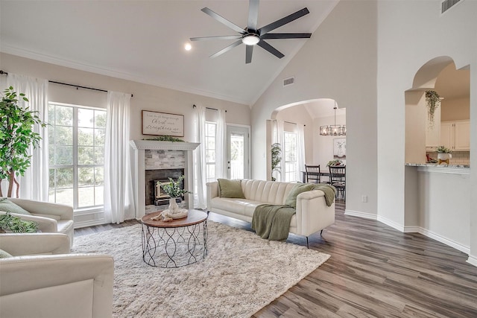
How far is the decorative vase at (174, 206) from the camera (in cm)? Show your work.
Edge pixels: (174, 197), (173, 213)
Actual size ≈ 21.4 cm
Size in the image = sqrt((174 - 173)^2 + (213 - 197)^2) = 16 px
Focal length ≈ 240 px
Depth = focal length * actual size / size in the image = 240 * 21.4 / 16 = 321.0 cm
